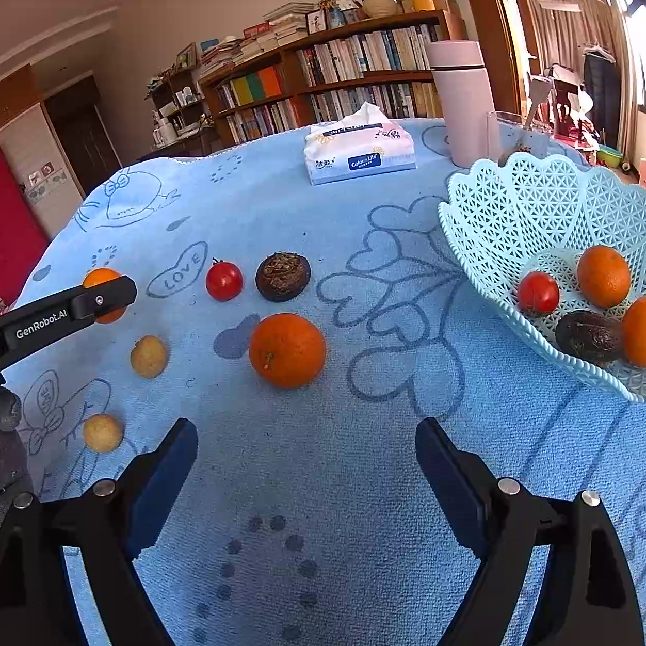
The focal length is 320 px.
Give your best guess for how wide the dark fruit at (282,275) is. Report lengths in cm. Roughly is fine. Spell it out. Four centimetres
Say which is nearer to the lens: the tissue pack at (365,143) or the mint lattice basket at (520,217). The mint lattice basket
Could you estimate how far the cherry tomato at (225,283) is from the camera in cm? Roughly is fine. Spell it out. Twenty-three centimetres
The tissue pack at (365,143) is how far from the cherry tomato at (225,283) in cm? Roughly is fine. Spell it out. Twenty-three centimetres
